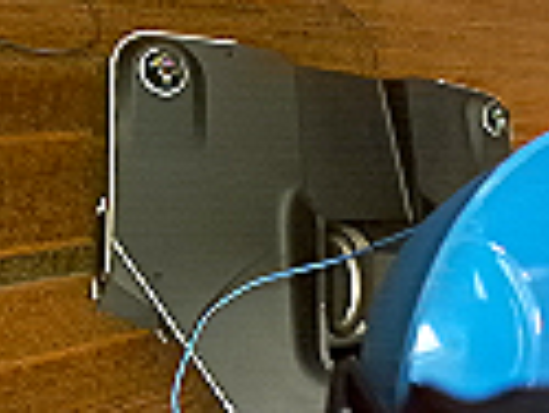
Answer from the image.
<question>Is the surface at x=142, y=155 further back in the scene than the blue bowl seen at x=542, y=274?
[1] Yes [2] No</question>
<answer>[1]</answer>
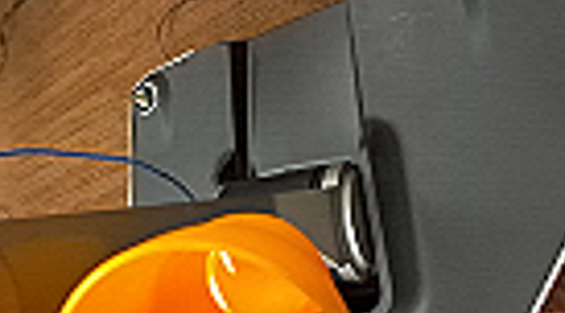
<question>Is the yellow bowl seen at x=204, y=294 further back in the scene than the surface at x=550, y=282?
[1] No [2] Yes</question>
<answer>[1]</answer>
